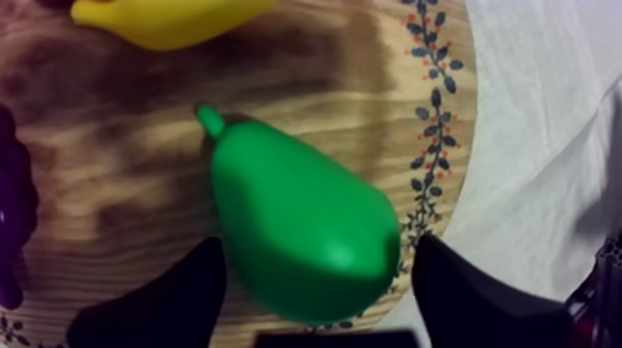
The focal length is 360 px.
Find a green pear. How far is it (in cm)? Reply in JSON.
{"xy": [305, 231], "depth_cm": 11.1}
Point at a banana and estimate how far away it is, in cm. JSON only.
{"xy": [167, 18], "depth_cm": 10.8}
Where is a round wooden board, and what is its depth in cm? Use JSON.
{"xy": [110, 185], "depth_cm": 14.5}
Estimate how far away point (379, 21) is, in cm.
15.2
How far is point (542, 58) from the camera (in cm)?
18.9
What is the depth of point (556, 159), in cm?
21.3
